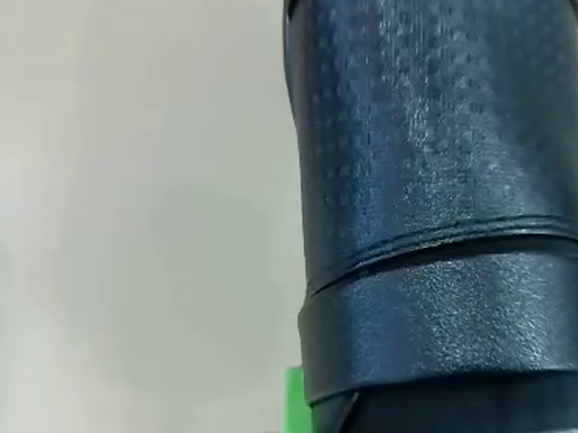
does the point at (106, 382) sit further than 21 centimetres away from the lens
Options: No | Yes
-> Yes
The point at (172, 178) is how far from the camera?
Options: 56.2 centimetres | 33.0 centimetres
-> 33.0 centimetres
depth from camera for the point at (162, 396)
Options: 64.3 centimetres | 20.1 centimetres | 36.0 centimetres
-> 36.0 centimetres
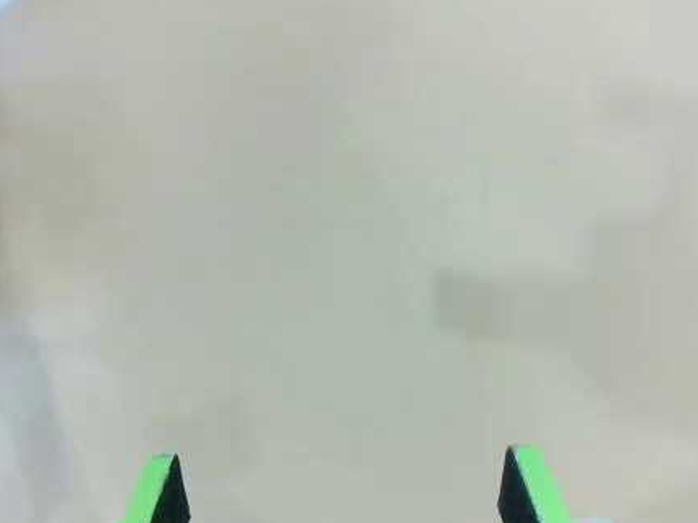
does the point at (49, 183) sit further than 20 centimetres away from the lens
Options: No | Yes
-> Yes
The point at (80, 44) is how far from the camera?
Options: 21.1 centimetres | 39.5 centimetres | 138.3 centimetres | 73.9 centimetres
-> 39.5 centimetres
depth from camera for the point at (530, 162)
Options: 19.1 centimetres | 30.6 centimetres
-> 30.6 centimetres
